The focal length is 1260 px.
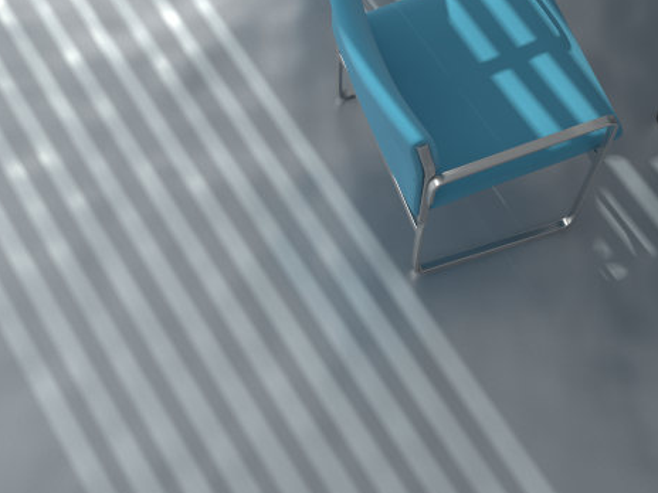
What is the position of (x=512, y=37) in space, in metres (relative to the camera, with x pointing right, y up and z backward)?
(0.40, 0.45, -2.71)

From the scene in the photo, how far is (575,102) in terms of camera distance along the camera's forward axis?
2646 mm

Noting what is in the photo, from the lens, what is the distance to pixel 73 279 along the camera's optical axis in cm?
293

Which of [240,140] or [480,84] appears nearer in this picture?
[480,84]

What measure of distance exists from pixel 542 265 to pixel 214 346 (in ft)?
2.56

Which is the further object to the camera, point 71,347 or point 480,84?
point 71,347

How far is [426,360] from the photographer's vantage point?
2861 millimetres

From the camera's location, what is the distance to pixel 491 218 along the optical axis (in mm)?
2989

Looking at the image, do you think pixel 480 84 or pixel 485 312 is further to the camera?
pixel 485 312

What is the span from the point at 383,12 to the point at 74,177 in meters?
0.86

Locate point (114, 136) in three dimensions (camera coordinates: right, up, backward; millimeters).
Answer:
(-527, 270, -3062)

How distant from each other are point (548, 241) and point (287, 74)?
30.1 inches

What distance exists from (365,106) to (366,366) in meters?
0.60

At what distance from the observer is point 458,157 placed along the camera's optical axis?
261cm

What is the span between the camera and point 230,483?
276 centimetres

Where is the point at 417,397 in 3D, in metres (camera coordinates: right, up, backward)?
(0.20, -0.33, -2.83)

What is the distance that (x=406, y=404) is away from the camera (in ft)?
9.27

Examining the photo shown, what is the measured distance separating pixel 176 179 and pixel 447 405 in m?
0.84

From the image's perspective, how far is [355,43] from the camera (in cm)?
237

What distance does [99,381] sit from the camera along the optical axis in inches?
112

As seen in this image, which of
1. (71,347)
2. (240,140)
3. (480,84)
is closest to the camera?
(480,84)

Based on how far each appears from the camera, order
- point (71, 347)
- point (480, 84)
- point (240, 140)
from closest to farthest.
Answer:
point (480, 84) < point (71, 347) < point (240, 140)

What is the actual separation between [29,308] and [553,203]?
125cm
